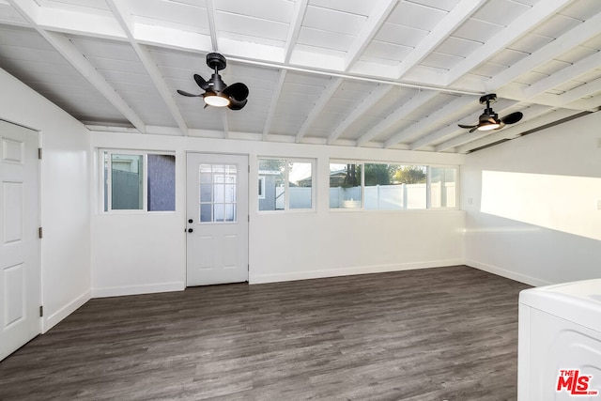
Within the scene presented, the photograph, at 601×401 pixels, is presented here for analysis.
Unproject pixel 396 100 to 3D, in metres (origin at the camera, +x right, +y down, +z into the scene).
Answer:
(1.22, -1.27, 3.16)

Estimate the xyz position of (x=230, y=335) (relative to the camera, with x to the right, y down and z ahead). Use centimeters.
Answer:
(-71, 137, 252)

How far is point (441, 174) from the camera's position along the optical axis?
17.1ft

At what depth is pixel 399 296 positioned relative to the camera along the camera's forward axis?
11.5 ft

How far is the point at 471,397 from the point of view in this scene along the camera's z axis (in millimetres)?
1740

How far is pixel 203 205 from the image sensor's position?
13.0 feet

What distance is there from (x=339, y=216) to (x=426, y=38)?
290cm

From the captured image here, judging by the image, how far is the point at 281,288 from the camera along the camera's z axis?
383 centimetres

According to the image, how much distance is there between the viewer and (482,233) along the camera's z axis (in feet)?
15.7

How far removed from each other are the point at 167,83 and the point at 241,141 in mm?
1485

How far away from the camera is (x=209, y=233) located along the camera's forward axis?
3957 millimetres

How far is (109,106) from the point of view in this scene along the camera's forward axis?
9.93ft

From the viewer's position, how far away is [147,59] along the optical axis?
211 cm

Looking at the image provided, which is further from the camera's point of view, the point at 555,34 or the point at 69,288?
the point at 69,288

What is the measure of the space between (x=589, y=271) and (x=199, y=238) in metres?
5.52

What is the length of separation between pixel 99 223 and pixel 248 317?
98.9 inches

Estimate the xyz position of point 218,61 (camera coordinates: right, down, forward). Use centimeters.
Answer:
(-67, -113, 201)

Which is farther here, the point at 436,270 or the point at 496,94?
the point at 436,270

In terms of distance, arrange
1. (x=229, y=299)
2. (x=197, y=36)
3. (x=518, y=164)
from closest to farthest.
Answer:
(x=197, y=36) → (x=229, y=299) → (x=518, y=164)

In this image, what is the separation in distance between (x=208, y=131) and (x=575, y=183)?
5405mm

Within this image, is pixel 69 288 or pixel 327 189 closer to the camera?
pixel 69 288

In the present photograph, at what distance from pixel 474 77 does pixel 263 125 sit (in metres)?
2.67

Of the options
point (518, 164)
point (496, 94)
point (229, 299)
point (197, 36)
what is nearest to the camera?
point (197, 36)
